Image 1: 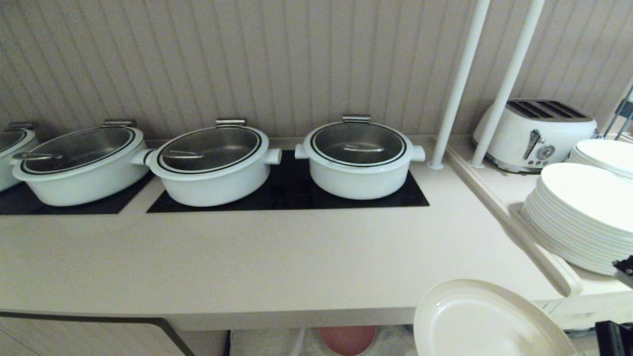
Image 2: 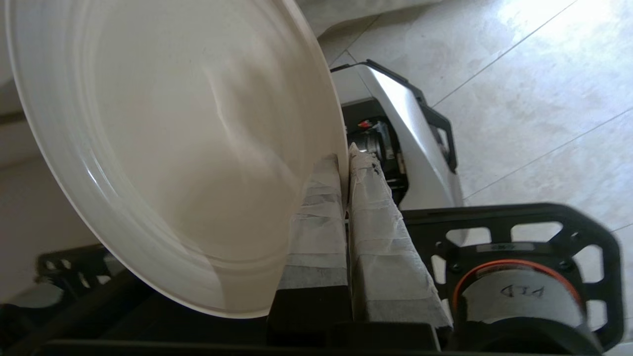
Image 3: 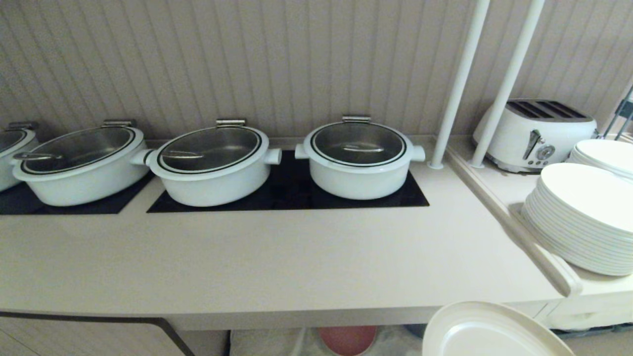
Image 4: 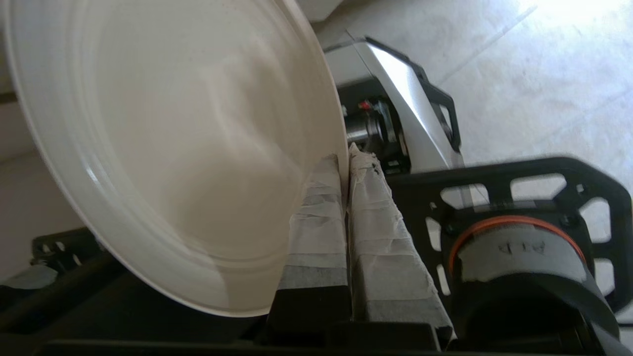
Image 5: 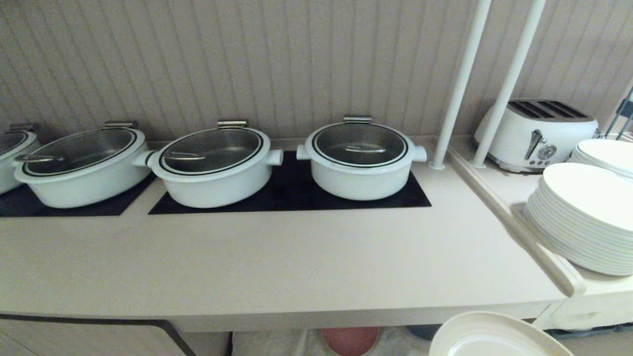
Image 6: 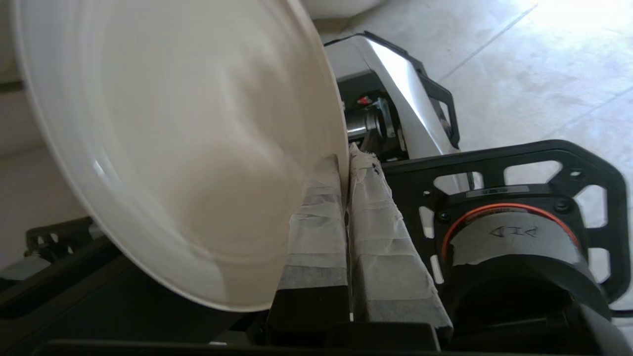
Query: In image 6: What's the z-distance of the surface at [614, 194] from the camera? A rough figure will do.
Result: 0.23 metres
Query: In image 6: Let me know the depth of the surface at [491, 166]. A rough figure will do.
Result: 0.26 metres
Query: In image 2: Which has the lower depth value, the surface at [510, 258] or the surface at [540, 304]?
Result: The surface at [540, 304]
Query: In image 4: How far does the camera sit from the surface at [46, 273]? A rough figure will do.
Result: 0.50 metres
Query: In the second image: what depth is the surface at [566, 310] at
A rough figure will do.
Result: 0.23 metres
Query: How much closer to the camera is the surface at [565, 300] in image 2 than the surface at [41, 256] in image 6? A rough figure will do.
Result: 0.28 metres
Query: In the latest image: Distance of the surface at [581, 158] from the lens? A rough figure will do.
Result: 0.23 metres
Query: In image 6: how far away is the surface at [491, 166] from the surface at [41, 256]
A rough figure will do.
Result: 0.66 metres
